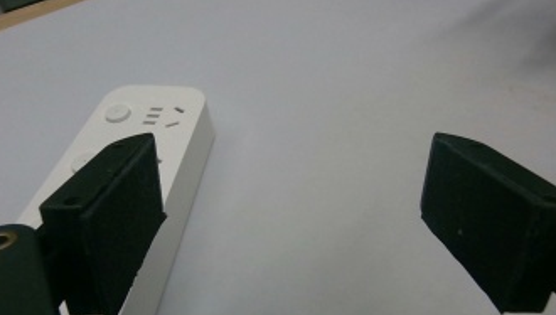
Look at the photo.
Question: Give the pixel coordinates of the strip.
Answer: 165,138

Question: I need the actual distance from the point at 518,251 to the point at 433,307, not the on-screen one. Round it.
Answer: 10 cm

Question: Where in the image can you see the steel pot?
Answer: steel pot not visible

